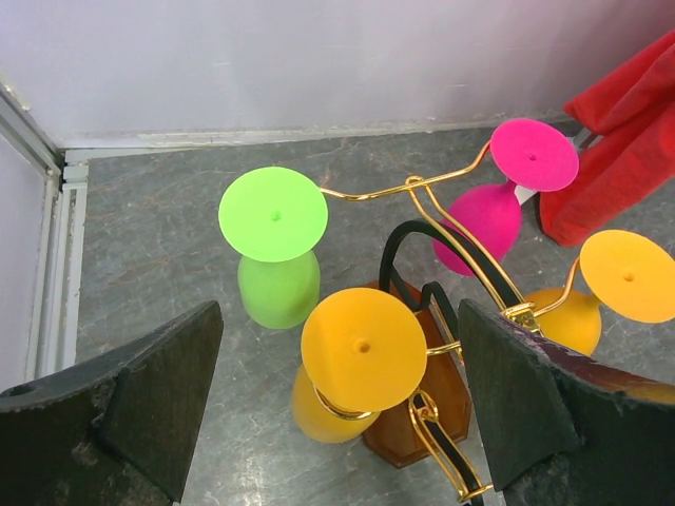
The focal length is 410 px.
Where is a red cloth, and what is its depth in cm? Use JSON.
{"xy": [629, 108], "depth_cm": 43.2}
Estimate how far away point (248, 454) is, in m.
0.46
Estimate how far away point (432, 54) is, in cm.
53.6
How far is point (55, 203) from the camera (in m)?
0.58
